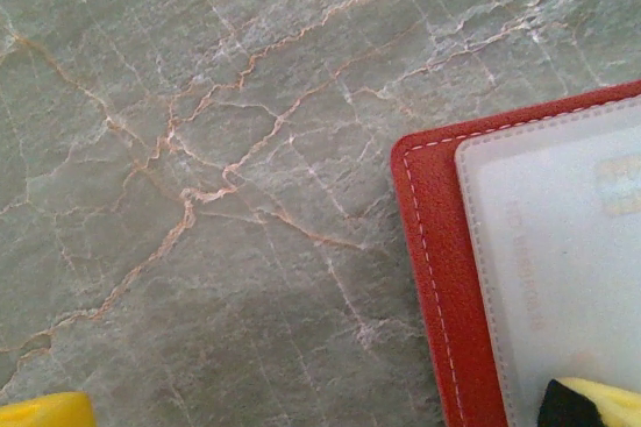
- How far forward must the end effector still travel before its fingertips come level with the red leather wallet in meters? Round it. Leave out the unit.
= 0.02
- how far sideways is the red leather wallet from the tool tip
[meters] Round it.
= 0.02 right
